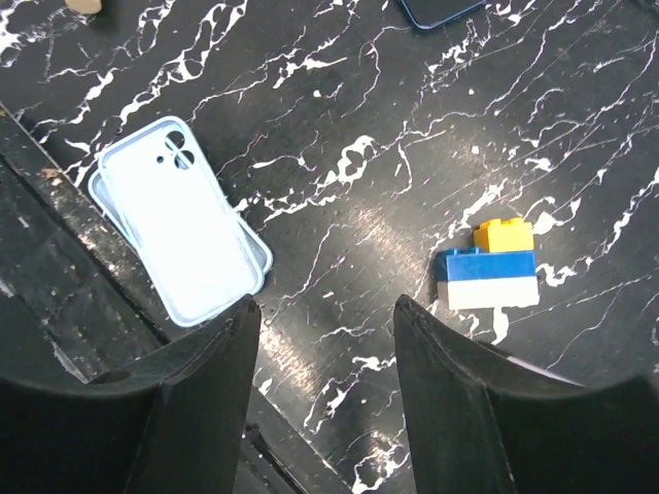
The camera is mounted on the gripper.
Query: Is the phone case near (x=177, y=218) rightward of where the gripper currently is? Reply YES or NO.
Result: NO
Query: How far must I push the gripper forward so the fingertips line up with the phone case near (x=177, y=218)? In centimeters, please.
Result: 14.6 cm
